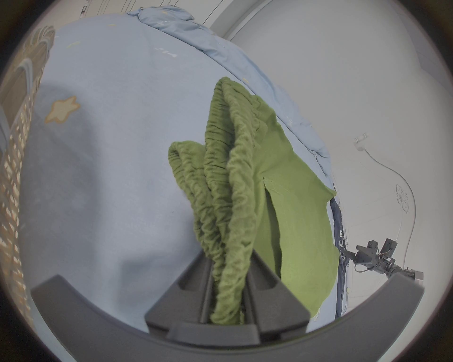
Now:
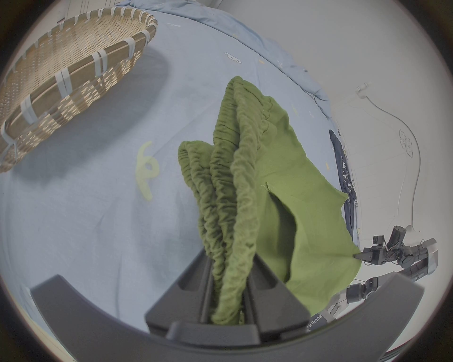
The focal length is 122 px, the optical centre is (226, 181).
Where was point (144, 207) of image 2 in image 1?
moved
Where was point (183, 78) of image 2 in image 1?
[131, 245]
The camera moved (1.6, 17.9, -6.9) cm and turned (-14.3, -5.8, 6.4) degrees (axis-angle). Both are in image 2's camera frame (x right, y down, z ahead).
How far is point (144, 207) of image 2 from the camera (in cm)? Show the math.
Match in image 1: it moved, so can't triangulate
Estimated depth ≈ 9.0 cm
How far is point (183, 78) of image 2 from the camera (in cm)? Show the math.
Match in image 1: (131, 245)
Lens distortion: too large to triangulate
Estimated depth ≈ 13.9 cm
